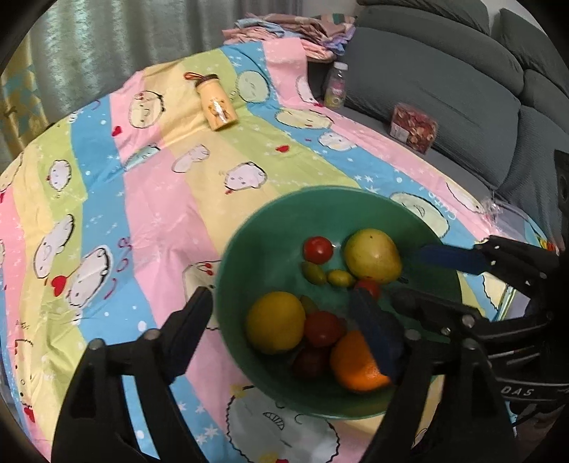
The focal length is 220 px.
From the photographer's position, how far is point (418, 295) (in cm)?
10.6

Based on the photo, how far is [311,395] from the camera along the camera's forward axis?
0.450ft

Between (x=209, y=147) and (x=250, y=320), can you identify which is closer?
(x=250, y=320)

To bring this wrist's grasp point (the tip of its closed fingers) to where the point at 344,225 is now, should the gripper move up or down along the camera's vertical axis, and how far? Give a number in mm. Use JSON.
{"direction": "up", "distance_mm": 43}

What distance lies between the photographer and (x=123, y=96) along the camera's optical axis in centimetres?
33.4

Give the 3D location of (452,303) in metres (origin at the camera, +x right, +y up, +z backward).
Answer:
(0.091, -0.038, -0.089)

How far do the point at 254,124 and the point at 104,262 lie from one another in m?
0.433

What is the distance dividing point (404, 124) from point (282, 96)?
366 mm

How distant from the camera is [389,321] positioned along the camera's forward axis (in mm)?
80

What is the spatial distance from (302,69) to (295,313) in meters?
0.672

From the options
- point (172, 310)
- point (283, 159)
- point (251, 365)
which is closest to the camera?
point (251, 365)

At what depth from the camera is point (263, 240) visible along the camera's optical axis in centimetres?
20.9

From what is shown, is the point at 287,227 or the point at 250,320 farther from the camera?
the point at 287,227

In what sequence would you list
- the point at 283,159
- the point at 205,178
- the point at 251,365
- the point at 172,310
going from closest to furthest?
the point at 251,365, the point at 172,310, the point at 205,178, the point at 283,159

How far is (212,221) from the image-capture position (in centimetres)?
28.6

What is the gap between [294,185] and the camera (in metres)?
0.330

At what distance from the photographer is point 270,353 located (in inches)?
6.38

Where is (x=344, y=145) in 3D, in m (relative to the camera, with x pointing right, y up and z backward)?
(0.125, 0.185, -0.426)

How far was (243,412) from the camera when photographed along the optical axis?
5.45 inches

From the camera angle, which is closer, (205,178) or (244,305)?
(244,305)

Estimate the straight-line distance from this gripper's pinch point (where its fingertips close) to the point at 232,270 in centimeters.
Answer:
5.9

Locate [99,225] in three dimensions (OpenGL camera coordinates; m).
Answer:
(-0.329, 0.013, -0.283)

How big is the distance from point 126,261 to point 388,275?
1.027 ft

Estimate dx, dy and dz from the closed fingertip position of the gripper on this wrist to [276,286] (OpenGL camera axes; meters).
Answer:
(-0.009, -0.022, -0.094)

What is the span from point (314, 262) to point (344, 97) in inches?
23.31

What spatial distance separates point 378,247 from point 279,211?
0.341 ft

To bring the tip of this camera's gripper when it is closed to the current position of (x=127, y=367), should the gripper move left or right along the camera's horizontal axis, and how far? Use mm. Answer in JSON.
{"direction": "left", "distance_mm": 56}
